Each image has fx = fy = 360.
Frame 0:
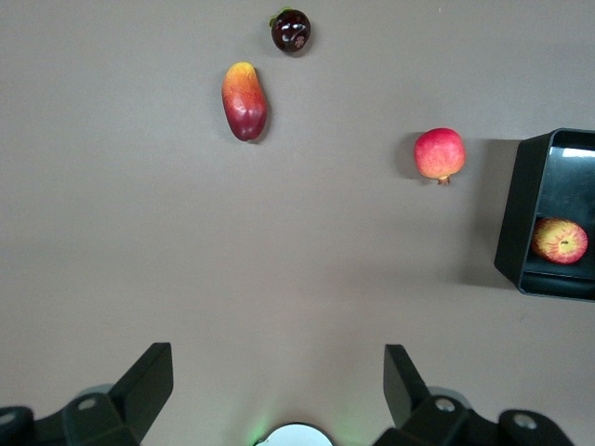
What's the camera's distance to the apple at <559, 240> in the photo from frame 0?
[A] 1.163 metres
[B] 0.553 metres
[B]
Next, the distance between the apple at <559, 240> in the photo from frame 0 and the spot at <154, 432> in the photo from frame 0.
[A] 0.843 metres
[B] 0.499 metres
[A]
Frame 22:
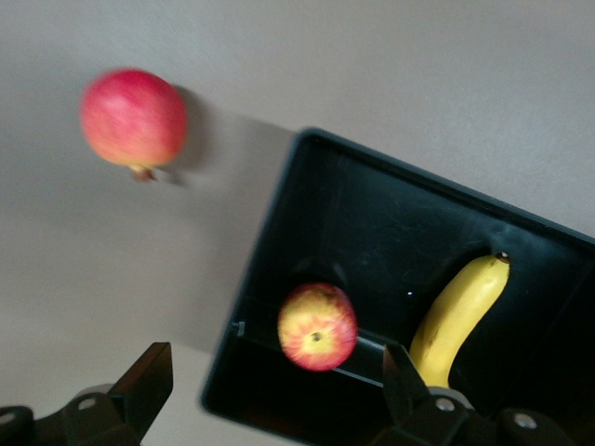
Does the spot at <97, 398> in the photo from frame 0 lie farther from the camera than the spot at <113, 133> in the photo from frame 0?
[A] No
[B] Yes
[A]
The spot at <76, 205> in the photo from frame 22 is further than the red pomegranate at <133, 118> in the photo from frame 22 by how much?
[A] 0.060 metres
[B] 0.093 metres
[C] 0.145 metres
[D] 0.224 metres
[B]
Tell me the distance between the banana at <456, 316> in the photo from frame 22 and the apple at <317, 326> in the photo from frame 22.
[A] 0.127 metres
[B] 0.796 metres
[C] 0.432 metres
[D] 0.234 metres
[A]
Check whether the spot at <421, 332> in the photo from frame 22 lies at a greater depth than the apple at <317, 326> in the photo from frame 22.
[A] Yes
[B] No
[A]
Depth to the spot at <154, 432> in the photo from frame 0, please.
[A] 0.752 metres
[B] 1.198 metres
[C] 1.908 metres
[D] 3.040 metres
[A]
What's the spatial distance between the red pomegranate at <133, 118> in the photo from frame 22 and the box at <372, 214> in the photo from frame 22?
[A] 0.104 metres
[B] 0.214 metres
[B]
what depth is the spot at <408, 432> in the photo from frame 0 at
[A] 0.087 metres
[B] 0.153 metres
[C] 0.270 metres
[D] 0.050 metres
[A]
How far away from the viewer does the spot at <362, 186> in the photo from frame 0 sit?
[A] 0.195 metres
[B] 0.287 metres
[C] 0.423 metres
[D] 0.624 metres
[D]
